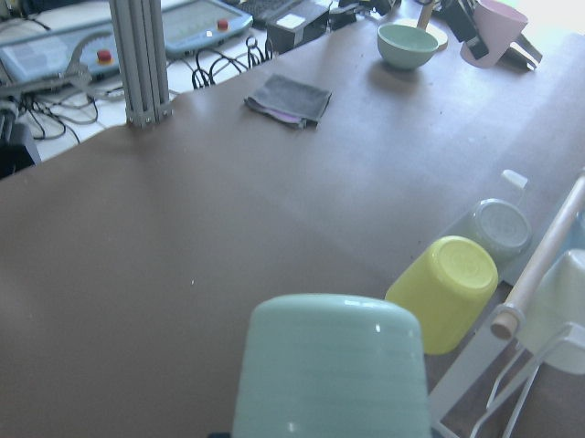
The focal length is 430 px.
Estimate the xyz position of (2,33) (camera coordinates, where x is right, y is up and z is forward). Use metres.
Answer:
(-0.638, 0.414, 0.926)

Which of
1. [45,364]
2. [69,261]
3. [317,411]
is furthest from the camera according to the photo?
[69,261]

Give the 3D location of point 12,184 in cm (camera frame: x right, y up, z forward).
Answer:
(-35.5, 4.7, 53.6)

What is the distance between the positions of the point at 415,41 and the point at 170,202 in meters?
0.691

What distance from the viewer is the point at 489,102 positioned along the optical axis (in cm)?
83.7

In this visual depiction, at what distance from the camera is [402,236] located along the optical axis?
1.837ft

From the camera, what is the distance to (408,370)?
0.110 meters

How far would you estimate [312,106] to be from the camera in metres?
0.736

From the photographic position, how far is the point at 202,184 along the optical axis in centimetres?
58.1

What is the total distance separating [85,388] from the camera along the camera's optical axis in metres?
0.382

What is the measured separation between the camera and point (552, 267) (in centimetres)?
31.1

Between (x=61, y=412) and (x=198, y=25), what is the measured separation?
0.952 m

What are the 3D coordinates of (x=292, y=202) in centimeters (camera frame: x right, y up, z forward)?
(-0.1, 2.6, 57.9)

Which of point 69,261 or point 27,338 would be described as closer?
point 27,338

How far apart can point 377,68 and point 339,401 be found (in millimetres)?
866

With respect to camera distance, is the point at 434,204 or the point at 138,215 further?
the point at 434,204

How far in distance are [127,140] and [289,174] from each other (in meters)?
0.241

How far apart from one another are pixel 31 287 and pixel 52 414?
0.465ft

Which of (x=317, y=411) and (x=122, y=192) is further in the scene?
(x=122, y=192)

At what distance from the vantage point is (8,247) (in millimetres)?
472

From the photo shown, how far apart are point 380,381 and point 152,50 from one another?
2.041ft

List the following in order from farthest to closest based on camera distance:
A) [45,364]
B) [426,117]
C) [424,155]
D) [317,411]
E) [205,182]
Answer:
[426,117]
[424,155]
[205,182]
[45,364]
[317,411]

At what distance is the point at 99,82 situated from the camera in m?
0.901
